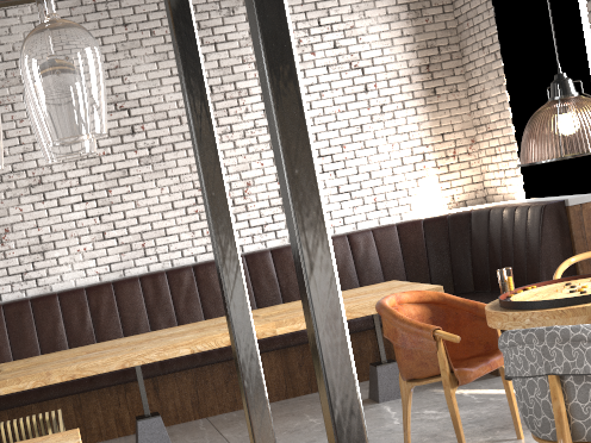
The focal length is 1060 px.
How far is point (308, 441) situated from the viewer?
662 cm

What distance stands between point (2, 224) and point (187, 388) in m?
2.12

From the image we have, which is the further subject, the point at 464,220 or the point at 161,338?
the point at 464,220

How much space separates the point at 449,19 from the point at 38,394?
4.82m

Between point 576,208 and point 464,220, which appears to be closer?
point 576,208

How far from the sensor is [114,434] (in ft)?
25.5

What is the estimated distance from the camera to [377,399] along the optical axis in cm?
740

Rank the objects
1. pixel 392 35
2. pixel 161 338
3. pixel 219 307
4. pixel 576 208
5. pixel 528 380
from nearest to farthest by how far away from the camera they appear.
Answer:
1. pixel 528 380
2. pixel 161 338
3. pixel 576 208
4. pixel 219 307
5. pixel 392 35

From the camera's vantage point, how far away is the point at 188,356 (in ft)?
26.0

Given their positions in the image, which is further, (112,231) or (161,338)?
(112,231)

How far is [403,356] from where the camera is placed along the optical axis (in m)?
5.55

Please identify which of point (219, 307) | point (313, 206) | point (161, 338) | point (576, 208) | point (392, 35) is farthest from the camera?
point (392, 35)

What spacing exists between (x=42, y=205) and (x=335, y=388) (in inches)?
307

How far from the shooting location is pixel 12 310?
8.13 metres

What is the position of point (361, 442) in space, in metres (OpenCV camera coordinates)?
(0.07, 0.25, 1.18)

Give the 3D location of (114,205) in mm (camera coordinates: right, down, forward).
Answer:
(-1510, -134, 8792)

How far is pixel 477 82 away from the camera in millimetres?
9312

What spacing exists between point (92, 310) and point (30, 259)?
0.80 m

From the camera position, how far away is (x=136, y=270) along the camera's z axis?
348 inches

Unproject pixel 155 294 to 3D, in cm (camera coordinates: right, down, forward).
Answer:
(-112, 58, 837)

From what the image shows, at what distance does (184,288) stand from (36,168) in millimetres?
1598

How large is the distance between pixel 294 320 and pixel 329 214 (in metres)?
2.48

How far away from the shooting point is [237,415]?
7.84 m
